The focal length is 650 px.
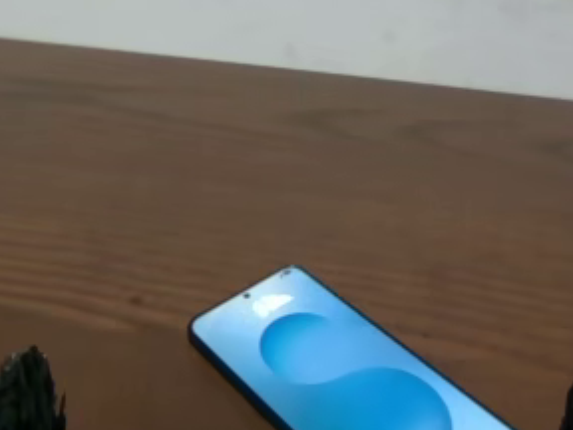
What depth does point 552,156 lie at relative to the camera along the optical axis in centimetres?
50.6

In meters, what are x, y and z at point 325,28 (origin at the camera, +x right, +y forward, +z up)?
(0.036, 0.586, 0.171)

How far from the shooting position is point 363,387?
29.7 centimetres

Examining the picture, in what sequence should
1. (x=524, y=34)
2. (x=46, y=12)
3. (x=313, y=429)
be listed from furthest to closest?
(x=46, y=12), (x=524, y=34), (x=313, y=429)

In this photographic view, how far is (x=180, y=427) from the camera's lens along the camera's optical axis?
28.4 cm

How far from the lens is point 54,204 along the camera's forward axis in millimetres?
411

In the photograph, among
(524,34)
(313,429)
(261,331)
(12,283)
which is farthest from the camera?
(524,34)

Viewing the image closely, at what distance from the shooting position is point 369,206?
431 mm

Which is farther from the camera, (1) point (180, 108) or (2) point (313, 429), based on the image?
(1) point (180, 108)

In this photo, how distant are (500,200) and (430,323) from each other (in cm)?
14.4

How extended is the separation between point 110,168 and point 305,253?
157 millimetres

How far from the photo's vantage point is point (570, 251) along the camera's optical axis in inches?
15.89

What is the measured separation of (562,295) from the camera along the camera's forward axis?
0.369 meters

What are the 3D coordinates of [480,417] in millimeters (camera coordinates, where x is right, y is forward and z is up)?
(85, 286, -88)

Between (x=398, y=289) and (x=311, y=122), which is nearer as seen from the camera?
(x=398, y=289)

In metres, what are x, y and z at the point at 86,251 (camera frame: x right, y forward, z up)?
(-0.114, 0.375, -0.021)

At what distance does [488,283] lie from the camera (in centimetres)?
37.5

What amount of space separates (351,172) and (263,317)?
171 millimetres

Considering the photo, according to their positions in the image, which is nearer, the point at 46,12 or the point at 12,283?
the point at 12,283

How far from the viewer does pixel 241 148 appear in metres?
0.483

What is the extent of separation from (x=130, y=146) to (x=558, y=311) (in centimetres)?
30.8

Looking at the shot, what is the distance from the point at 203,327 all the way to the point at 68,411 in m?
0.070

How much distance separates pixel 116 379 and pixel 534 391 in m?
0.198
